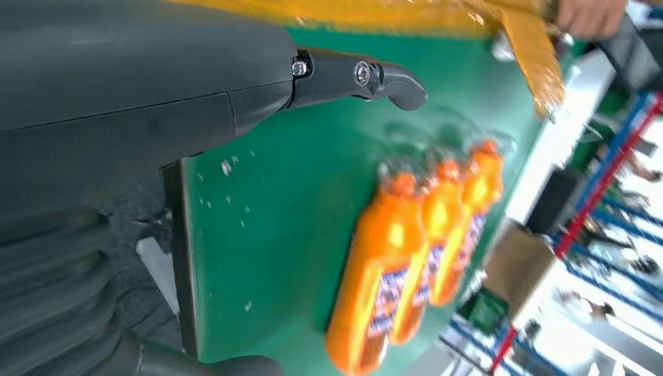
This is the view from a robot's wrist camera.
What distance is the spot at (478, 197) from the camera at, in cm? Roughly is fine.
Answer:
about 46 cm
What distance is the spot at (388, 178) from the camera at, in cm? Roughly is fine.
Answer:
about 34 cm
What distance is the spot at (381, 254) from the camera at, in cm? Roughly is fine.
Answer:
about 34 cm
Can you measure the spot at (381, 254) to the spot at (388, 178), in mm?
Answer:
about 77 mm
